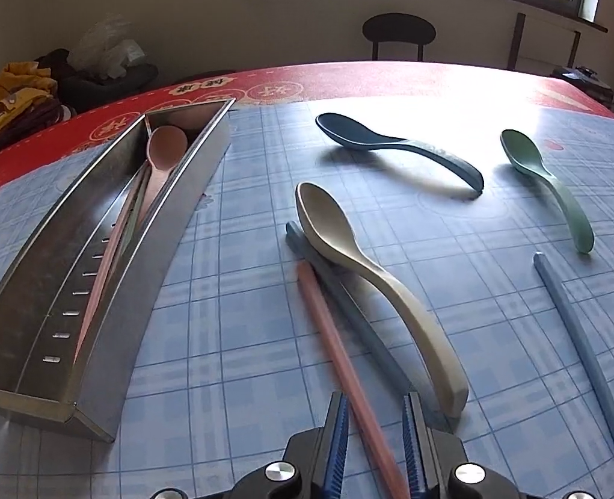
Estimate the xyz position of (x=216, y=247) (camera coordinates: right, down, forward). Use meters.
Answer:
(-0.054, -0.002, 0.217)

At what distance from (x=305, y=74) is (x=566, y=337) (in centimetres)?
49.0

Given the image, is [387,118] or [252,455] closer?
[252,455]

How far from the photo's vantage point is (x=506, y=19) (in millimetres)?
1134

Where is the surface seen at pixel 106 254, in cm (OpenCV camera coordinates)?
(-13.1, -0.1, 21.5)

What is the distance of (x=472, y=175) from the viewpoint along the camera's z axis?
24.5 cm

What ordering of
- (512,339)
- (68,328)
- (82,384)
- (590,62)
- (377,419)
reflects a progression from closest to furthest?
(82,384) < (377,419) < (512,339) < (68,328) < (590,62)

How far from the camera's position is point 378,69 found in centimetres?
52.5

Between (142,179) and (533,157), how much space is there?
12.86 inches

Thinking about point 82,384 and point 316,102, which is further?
point 316,102

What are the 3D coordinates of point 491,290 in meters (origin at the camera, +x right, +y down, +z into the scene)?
(0.096, 0.020, 0.176)

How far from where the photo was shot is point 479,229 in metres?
0.215

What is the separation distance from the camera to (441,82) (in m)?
0.476

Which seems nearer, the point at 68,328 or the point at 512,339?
the point at 512,339

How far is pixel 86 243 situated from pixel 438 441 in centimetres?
25.6

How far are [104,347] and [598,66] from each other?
2.078 m

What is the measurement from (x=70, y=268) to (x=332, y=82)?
393mm

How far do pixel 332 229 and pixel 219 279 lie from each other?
0.216 feet

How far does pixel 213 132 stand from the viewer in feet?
0.878

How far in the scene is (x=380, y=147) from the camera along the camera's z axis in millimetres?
280

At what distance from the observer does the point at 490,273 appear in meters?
0.186

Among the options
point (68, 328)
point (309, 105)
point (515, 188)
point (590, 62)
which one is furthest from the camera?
point (590, 62)

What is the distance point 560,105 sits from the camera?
1.488ft
